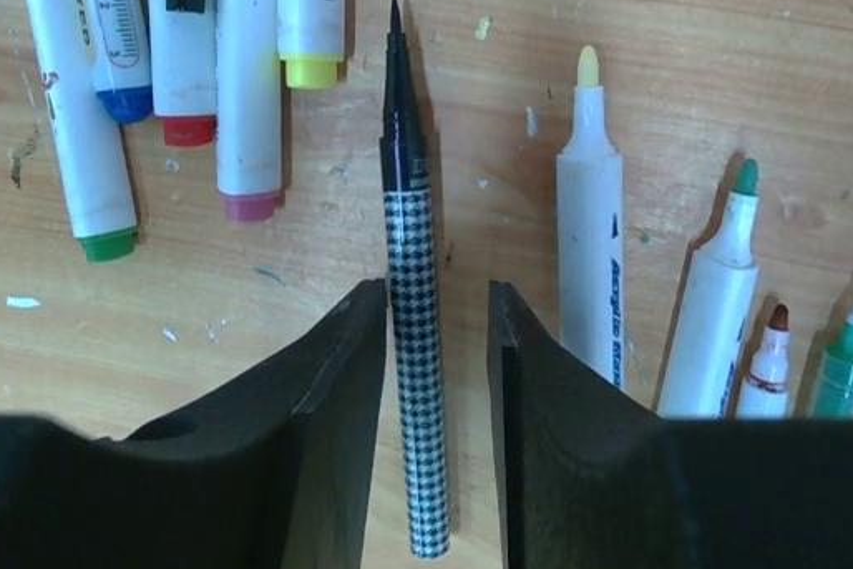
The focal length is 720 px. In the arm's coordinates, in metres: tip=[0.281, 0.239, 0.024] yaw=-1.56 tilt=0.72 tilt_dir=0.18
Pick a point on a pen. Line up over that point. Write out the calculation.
Pen: pixel (400, 145)
Where the gripper would land: (435, 301)
Offset right in the image ≈ -0.007 m
Offset up in the image ≈ 0.033 m
Image right, in the arm's axes = (cos(yaw), sin(yaw)) = (cos(-1.56), sin(-1.56)) = (0.011, -1.000)
Image up, in the arm's axes = (-sin(yaw), cos(yaw)) = (1.000, 0.011)
Move = offset right × image right + offset up × image up = -0.007 × (0.011, -1.000) + 0.033 × (1.000, 0.011) = (0.033, 0.007) m
Goal = tip + move = (0.281, 0.239) + (0.033, 0.007) = (0.314, 0.246) m
Distance to move = √(0.033² + 0.007²) = 0.034 m
Lined up to begin with (within 0.02 m)? 0.034 ≥ 0.02, so no
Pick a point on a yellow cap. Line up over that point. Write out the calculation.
Yellow cap: pixel (312, 70)
Where the gripper would land: (435, 301)
Offset right in the image ≈ -0.023 m
Offset up in the image ≈ 0.047 m
Image right, in the arm's axes = (cos(yaw), sin(yaw)) = (cos(-1.56), sin(-1.56)) = (0.011, -1.000)
Image up, in the arm's axes = (-sin(yaw), cos(yaw)) = (1.000, 0.011)
Move = offset right × image right + offset up × image up = -0.023 × (0.011, -1.000) + 0.047 × (1.000, 0.011) = (0.047, 0.024) m
Goal = tip + move = (0.281, 0.239) + (0.047, 0.024) = (0.328, 0.263) m
Distance to move = √(0.047² + 0.024²) = 0.053 m
Lined up to begin with (within 0.02 m)? 0.053 ≥ 0.02, so no
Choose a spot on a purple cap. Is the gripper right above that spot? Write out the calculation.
Purple cap: pixel (249, 208)
Where the gripper would land: (435, 301)
Offset right in the image ≈ -0.039 m
Offset up in the image ≈ 0.019 m
Image right, in the arm's axes = (cos(yaw), sin(yaw)) = (cos(-1.56), sin(-1.56)) = (0.011, -1.000)
Image up, in the arm's axes = (-sin(yaw), cos(yaw)) = (1.000, 0.011)
Move = offset right × image right + offset up × image up = -0.039 × (0.011, -1.000) + 0.019 × (1.000, 0.011) = (0.019, 0.039) m
Goal = tip + move = (0.281, 0.239) + (0.019, 0.039) = (0.300, 0.278) m
Distance to move = √(0.019² + 0.039²) = 0.043 m
Lined up (within 0.02 m)? 0.043 ≥ 0.02, so no
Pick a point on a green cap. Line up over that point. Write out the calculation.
Green cap: pixel (107, 246)
Where the gripper would land: (435, 301)
Offset right in the image ≈ -0.073 m
Offset up in the image ≈ 0.010 m
Image right, in the arm's axes = (cos(yaw), sin(yaw)) = (cos(-1.56), sin(-1.56)) = (0.011, -1.000)
Image up, in the arm's axes = (-sin(yaw), cos(yaw)) = (1.000, 0.011)
Move = offset right × image right + offset up × image up = -0.073 × (0.011, -1.000) + 0.010 × (1.000, 0.011) = (0.009, 0.073) m
Goal = tip + move = (0.281, 0.239) + (0.009, 0.073) = (0.290, 0.312) m
Distance to move = √(0.009² + 0.073²) = 0.074 m
Lined up to begin with (within 0.02 m)? 0.074 ≥ 0.02, so no
